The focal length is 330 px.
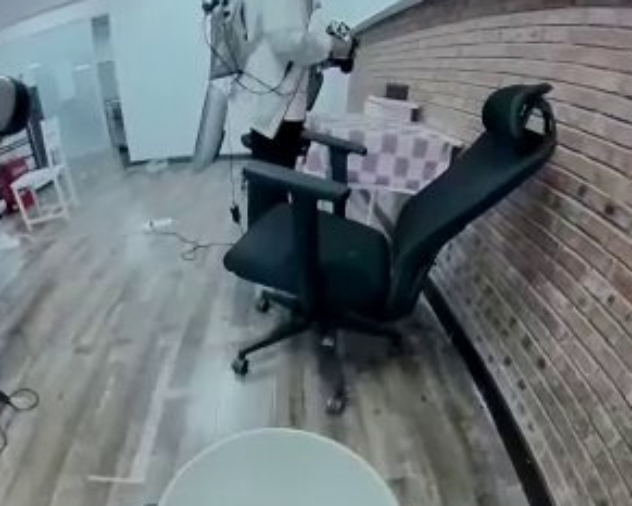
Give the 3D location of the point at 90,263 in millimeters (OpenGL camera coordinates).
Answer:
(-1426, 4, -1844)

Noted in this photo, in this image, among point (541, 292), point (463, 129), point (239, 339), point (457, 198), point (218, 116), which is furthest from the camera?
point (218, 116)

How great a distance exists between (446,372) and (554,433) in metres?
0.509

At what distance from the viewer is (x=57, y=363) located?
43.12 inches

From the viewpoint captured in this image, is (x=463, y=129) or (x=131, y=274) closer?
(x=463, y=129)

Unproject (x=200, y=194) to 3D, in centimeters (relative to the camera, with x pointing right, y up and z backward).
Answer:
(-103.9, 57.0, -299.1)

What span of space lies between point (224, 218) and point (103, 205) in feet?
4.449

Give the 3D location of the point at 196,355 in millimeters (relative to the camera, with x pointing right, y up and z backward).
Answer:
(-480, -393, -1209)

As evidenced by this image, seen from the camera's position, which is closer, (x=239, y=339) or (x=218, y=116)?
(x=239, y=339)

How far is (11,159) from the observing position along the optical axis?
2.729 metres

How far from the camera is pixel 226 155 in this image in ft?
14.043

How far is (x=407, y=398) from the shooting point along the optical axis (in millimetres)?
1094

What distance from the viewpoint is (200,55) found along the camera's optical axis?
3.515 meters

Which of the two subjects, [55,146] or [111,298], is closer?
[111,298]

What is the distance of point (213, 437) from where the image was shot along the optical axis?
88.5 cm

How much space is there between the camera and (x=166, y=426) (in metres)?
0.900

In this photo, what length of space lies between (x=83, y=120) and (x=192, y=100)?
1.957 meters

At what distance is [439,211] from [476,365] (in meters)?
0.700

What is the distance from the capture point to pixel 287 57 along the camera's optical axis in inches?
55.53

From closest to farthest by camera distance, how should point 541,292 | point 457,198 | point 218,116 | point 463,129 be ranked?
point 457,198, point 541,292, point 463,129, point 218,116

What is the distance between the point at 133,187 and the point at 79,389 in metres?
2.729

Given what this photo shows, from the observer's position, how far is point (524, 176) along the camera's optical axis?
2.202 feet

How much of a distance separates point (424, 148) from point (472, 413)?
3.567ft
